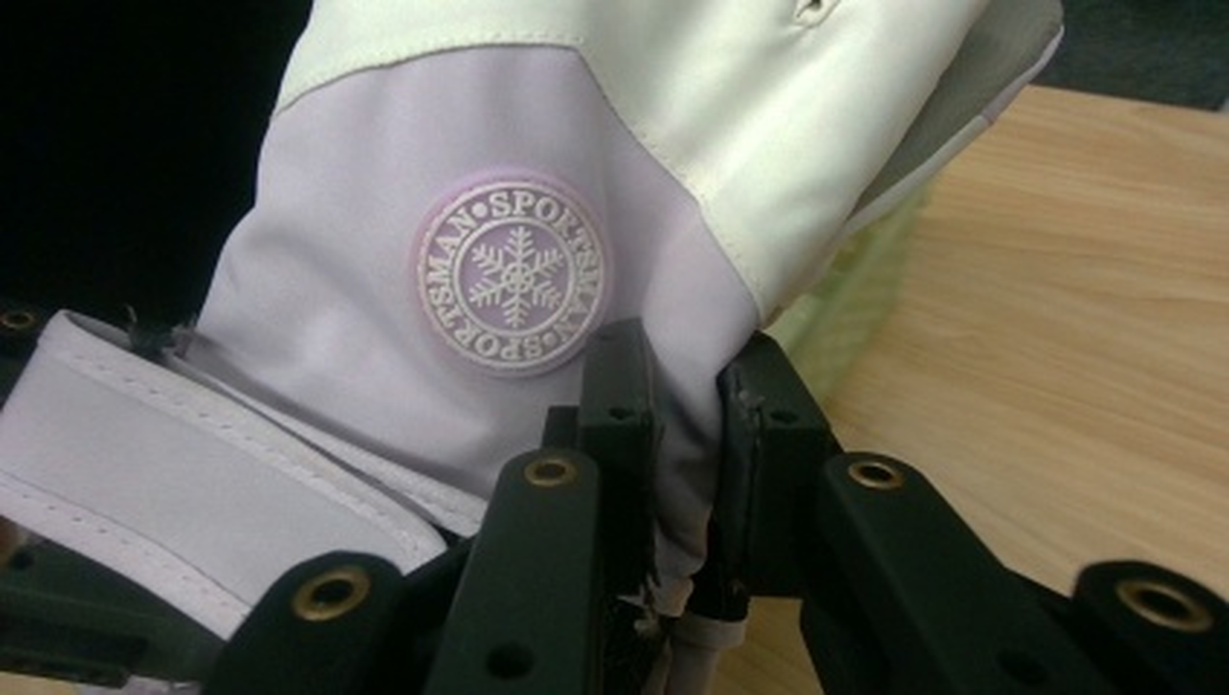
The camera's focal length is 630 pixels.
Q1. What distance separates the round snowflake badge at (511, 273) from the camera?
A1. Its depth is about 9.1 cm.

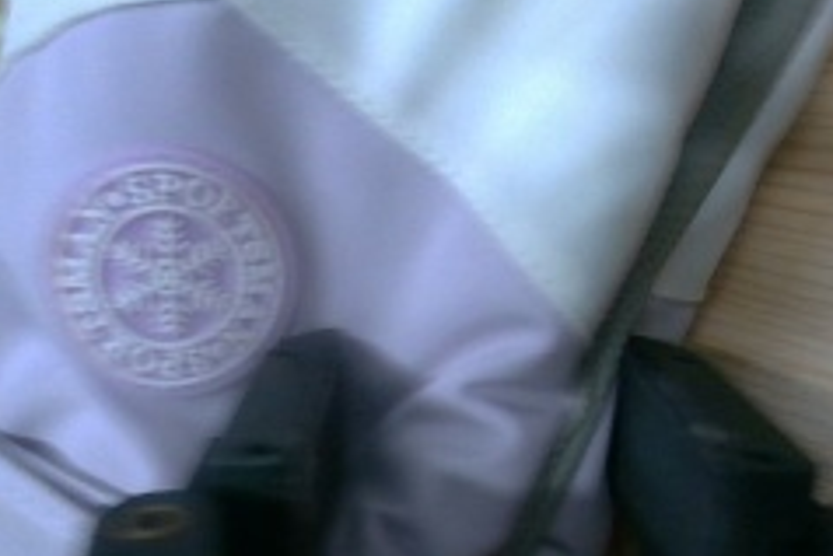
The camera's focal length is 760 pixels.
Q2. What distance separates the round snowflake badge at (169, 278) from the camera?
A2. Its depth is about 10.0 cm.

